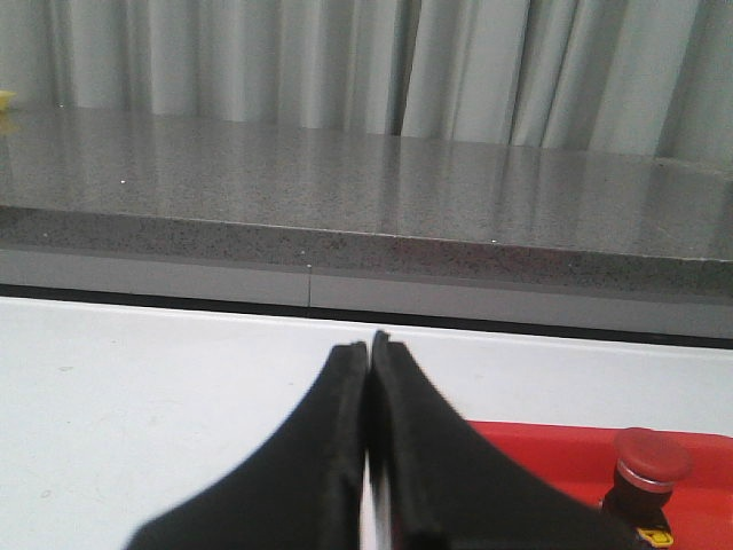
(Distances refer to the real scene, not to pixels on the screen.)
> Estimate the distance that separates the spot at pixel [466, 81] and the spot at pixel [543, 111]. Roughly is fine.
7 in
> Seen from the camera, which is farther off, the spot at pixel [58, 77] or the spot at pixel [636, 438]?
The spot at pixel [58, 77]
> From where the camera is, is the spot at pixel [69, 350] the more distant one compared to the spot at pixel [543, 111]? (yes/no)
No
> Find the distance between the spot at pixel [466, 81] and the camera. Roughly is fine.
45 in
> What's the distance from my viewpoint to the spot at pixel [272, 72]? Roughly is fine.
43 in
> Between the spot at pixel [58, 77] and the spot at pixel [227, 60], what's the distance? Roughly is fine.
13 in
> Distance of the spot at pixel [636, 438] relative to the spot at pixel [272, 72]? Roughly is fine.
38 in
